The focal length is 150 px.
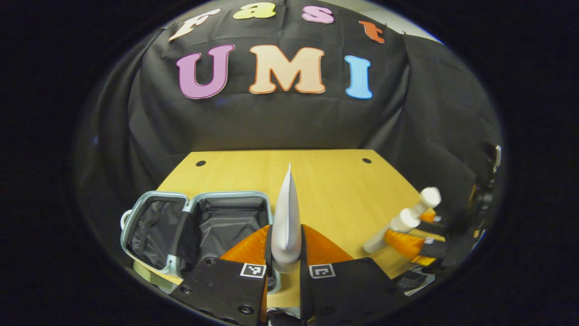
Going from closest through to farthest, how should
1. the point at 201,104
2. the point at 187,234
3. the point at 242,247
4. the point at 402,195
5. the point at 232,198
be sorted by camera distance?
the point at 242,247 < the point at 187,234 < the point at 232,198 < the point at 402,195 < the point at 201,104

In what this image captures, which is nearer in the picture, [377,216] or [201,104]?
[377,216]

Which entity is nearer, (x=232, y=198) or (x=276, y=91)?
(x=232, y=198)

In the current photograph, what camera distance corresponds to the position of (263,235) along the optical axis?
0.361ft

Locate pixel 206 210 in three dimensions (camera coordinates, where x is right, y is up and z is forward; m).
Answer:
(-0.242, -0.147, 0.355)

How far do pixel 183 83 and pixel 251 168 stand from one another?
597mm

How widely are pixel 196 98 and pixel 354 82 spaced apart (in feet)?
2.529

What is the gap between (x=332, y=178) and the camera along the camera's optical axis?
0.544 metres

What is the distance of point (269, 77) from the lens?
0.507 metres

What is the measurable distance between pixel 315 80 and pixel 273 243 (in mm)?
683

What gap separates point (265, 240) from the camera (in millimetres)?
101

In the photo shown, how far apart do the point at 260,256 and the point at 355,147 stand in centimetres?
84.6

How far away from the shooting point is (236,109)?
58.8 centimetres

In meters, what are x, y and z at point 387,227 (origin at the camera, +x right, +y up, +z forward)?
(0.200, -0.142, 0.217)

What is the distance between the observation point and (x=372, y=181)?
1.714ft

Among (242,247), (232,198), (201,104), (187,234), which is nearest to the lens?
(242,247)

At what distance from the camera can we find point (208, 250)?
0.256 m

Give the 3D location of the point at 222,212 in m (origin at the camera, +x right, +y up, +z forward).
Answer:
(-0.189, -0.147, 0.360)

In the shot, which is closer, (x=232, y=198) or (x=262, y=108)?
(x=232, y=198)

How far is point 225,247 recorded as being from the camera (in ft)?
0.900

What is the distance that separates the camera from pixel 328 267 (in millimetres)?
62

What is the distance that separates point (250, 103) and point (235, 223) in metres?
0.547

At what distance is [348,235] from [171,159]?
3.216 feet
